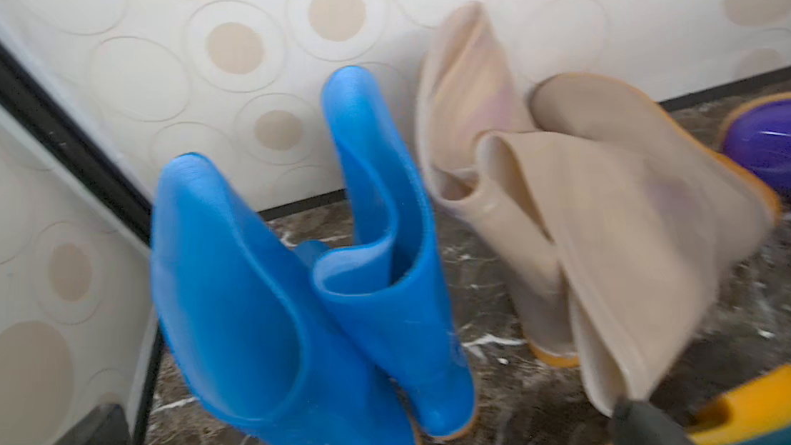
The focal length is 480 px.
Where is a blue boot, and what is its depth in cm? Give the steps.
Pixel: (372, 298)
Edge pixels: (312, 273), (437, 243)
Span in pixels = √((437 − 312)² + (273 − 243)²) = 129 px
Real span ≈ 5.6 cm
Distance = focal length × real span ÷ span in pixels = 480 × 5.6 ÷ 129 = 20.8 cm
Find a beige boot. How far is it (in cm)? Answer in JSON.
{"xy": [472, 102], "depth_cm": 31.6}
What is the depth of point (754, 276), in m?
0.413
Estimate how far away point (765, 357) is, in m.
0.374
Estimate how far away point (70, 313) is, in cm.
50.7
